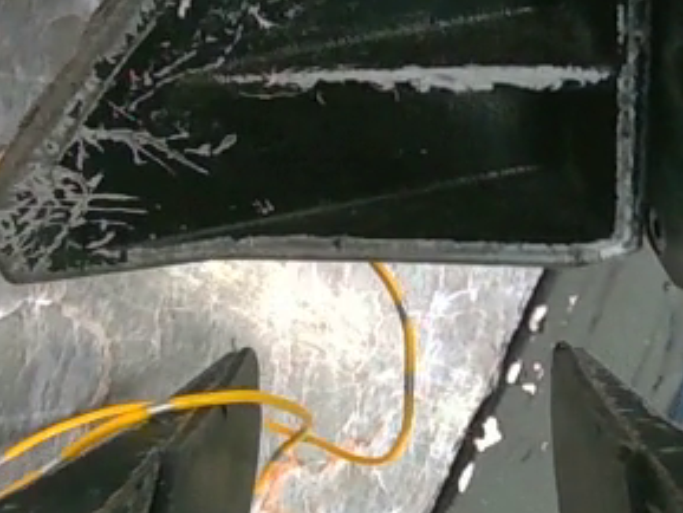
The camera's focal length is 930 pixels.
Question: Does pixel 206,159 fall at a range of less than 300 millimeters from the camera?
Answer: yes

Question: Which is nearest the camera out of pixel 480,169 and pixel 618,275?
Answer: pixel 480,169

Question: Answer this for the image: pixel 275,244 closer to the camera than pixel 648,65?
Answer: no

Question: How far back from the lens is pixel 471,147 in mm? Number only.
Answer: 112

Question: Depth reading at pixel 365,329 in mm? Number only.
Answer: 207

